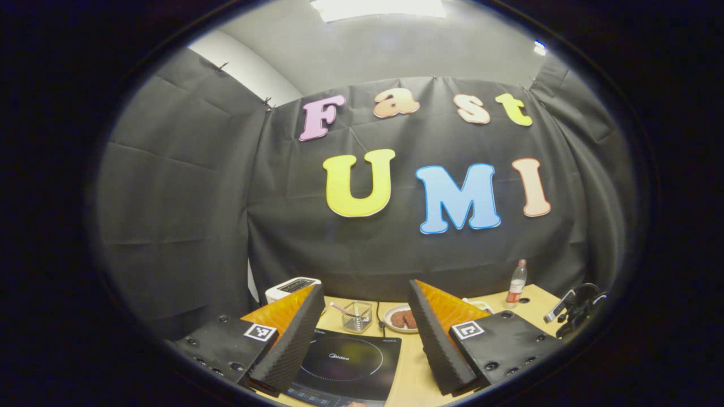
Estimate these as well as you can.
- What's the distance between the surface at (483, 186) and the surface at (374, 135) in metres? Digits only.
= 0.589
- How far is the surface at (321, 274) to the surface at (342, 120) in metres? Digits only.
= 0.943
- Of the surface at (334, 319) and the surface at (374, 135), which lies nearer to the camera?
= surface at (334, 319)
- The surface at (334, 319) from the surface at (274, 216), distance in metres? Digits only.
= 0.678
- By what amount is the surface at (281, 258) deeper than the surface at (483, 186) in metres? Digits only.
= 0.211
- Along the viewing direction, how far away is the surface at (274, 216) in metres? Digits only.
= 0.923
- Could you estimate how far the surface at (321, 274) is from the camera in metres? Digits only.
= 0.809
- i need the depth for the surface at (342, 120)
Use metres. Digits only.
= 0.923
